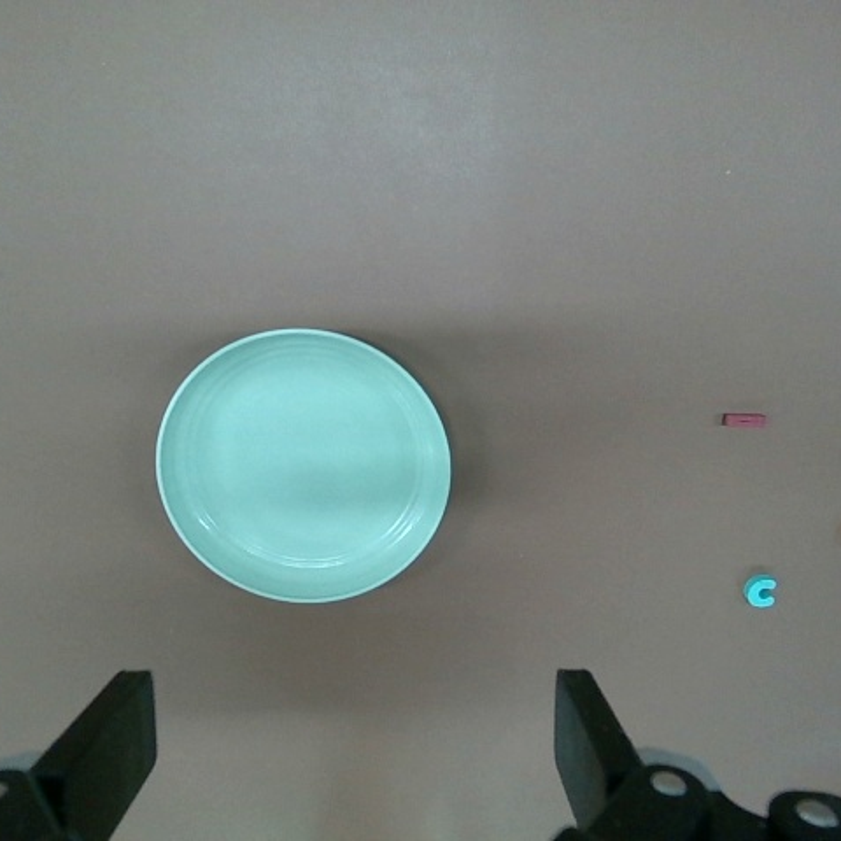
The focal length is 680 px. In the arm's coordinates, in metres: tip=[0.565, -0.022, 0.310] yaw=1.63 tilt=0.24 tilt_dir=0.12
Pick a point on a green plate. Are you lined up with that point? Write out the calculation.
Green plate: at (305, 465)
Spot straight below the gripper: (376, 373)
Offset right in the image ≈ -0.052 m
Offset up in the image ≈ -0.067 m
Image right, in the arm's axes = (cos(yaw), sin(yaw)) = (cos(1.63), sin(1.63)) = (-0.059, 0.998)
Image up, in the arm's axes = (-sin(yaw), cos(yaw)) = (-0.998, -0.059)
Move = offset right * image right + offset up * image up = -0.052 * (-0.059, 0.998) + (-0.067) * (-0.998, -0.059) = (0.070, -0.048) m
Target = tip + move = (0.565, -0.022) + (0.070, -0.048) = (0.635, -0.070) m
Distance to move = sqrt(0.070^2 + (-0.048)^2) = 0.085 m
Lined up (within 0.02 m)? 0.085 >= 0.02, so no
